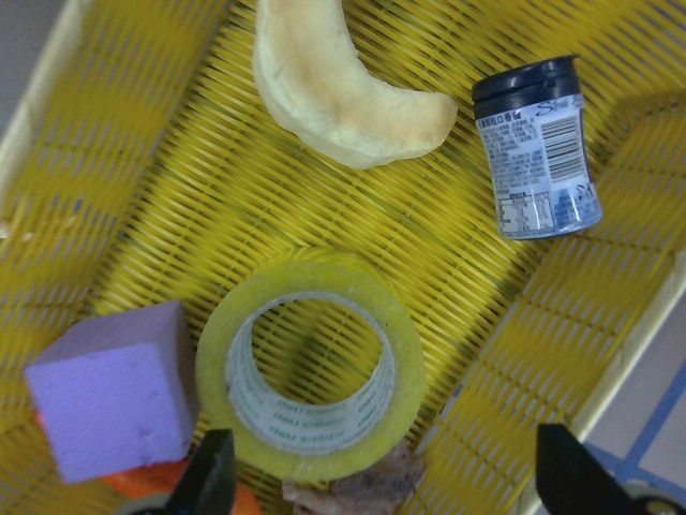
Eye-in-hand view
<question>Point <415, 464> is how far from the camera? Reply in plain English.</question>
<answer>That's 10.9 inches.</answer>
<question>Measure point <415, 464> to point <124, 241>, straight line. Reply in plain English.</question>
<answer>That's roughly 8.0 inches.</answer>
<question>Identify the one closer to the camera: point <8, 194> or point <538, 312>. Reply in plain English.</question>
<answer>That would be point <8, 194>.</answer>
